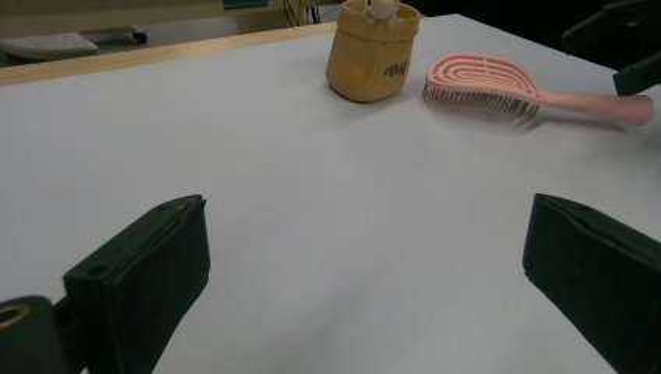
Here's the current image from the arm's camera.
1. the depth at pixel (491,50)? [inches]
19.9 in.
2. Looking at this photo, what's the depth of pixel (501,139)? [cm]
31.1 cm.
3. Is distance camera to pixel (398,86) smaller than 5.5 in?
No.
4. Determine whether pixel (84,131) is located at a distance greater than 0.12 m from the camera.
Yes.
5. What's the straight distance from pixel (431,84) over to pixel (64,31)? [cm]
132.6 cm.
